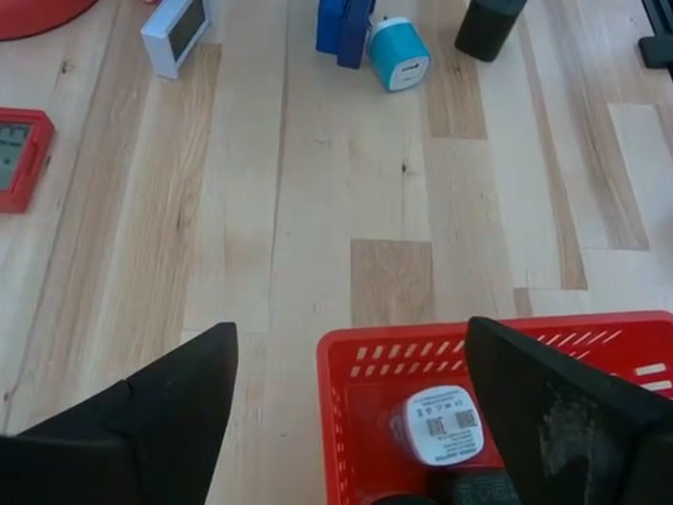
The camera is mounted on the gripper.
[request] The blue block near column 345, row 25 nearer to the lens than the red tray near column 347, row 368? Answer yes or no.
[reply] no
[request] So how far away from us is the spot at pixel column 94, row 470 in this picture?
[reply] ~0.047 m
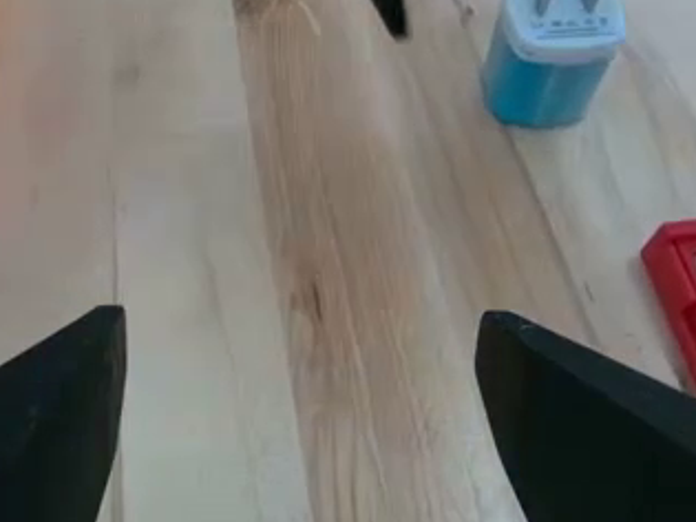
[request] The spot at pixel column 354, row 403 nearer to the lens than the spot at pixel column 257, row 63? Answer yes or no.
[reply] yes
[request] So how far away from us is the spot at pixel column 160, row 419 in this picture?
[reply] ~0.177 m
